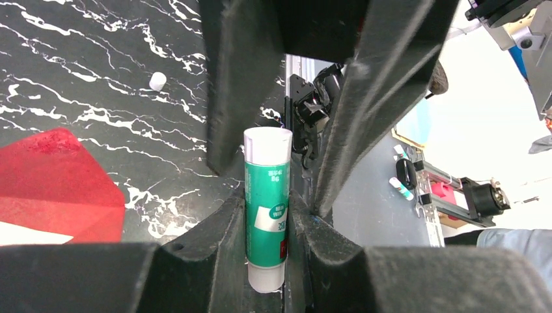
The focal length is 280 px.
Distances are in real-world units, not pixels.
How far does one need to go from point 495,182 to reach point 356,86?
1131 millimetres

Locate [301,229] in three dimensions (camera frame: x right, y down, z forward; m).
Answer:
(0.010, 0.023, 0.091)

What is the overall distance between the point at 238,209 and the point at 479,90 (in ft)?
8.061

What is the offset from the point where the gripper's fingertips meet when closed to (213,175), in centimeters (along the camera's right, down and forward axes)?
(-8.7, 0.7, 28.9)

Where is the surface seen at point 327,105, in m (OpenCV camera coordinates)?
(0.105, -0.099, 0.519)

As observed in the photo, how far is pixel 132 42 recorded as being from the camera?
1.434ft

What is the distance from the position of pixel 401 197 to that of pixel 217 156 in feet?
2.441

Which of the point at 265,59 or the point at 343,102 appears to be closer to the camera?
the point at 343,102

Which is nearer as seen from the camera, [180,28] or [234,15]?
[234,15]

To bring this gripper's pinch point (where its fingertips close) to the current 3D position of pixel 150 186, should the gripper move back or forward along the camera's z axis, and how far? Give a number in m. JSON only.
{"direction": "forward", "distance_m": 0.227}

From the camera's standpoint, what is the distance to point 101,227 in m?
0.325

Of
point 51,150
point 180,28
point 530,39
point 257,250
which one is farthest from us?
point 530,39

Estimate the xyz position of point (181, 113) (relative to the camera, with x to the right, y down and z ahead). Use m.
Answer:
(-0.142, -0.073, 0.444)

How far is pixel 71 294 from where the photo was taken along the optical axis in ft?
0.098

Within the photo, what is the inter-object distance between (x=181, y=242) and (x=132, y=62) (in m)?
0.429

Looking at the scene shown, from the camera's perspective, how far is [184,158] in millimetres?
419

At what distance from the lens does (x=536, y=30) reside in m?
0.735

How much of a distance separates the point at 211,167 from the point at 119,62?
15.19 inches

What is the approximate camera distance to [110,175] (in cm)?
35.2

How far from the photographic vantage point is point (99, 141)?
1.174 ft

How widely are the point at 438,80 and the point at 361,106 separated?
1894 mm

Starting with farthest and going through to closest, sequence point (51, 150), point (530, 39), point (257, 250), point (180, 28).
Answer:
1. point (530, 39)
2. point (180, 28)
3. point (51, 150)
4. point (257, 250)

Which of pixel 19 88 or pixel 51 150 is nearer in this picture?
pixel 51 150

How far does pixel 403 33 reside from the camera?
3.10 inches

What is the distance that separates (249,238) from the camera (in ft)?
0.404

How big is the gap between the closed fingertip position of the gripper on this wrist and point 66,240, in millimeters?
273

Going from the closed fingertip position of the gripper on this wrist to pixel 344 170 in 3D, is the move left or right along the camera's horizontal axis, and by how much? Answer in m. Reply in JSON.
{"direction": "right", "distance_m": 0.029}
